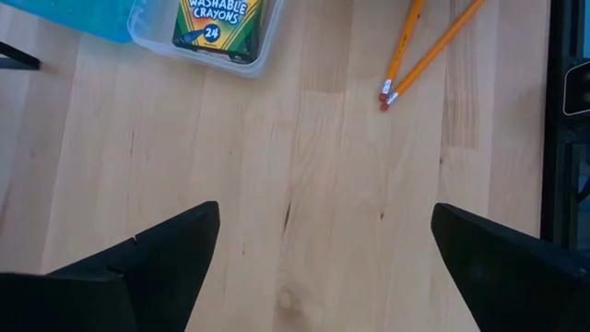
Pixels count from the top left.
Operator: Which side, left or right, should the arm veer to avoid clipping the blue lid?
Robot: Right.
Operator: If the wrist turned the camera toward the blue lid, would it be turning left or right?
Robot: Left.
